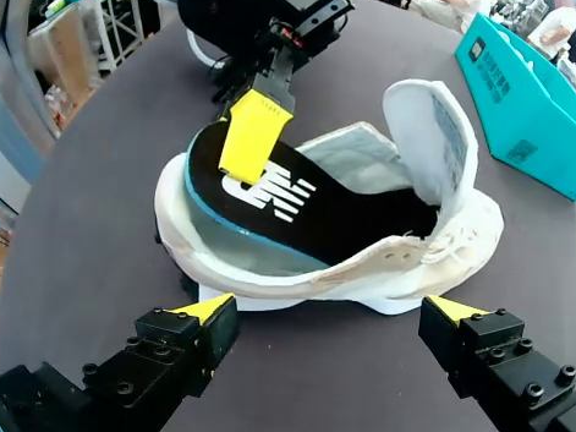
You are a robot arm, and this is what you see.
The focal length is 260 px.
The surface at (x=109, y=211) — depth? Give it in inches. Leave out the unit. -> 8.8
Which is closer to where the photo was taken from, the surface at (x=302, y=392) or the surface at (x=127, y=213)? -> surface at (x=302, y=392)
Please tell me whether the surface at (x=511, y=362) or the surface at (x=413, y=108) is farther from the camera. -> surface at (x=413, y=108)
What's the depth of the surface at (x=305, y=344) in this frame? Give it in inches. Leave out the unit. -> 7.4
Length of the straight line joining the surface at (x=448, y=391) and the surface at (x=127, y=213)? Give it in inches. Leave out the unit. -> 13.9
